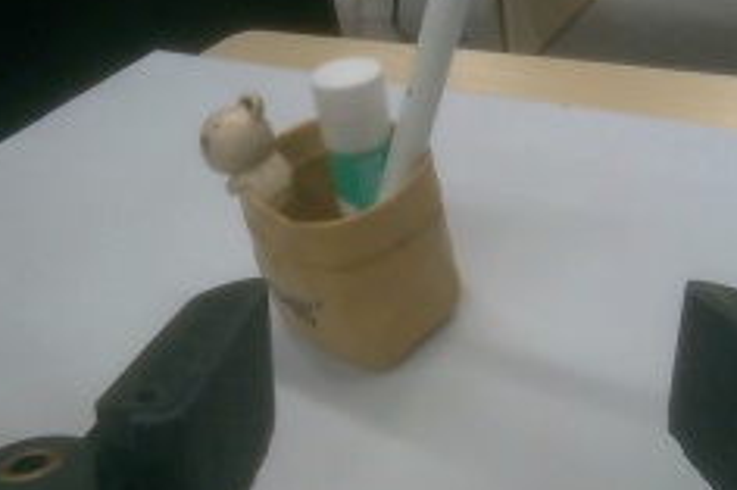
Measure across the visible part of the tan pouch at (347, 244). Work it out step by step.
True span ~ 7.5 cm
Edges: (260, 270), (446, 216)
Span in pixels = sqrt((446 - 260)**2 + (270 - 216)**2) = 194 px
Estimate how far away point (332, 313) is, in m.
0.255
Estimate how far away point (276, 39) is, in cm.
63.3
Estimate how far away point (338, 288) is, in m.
0.245
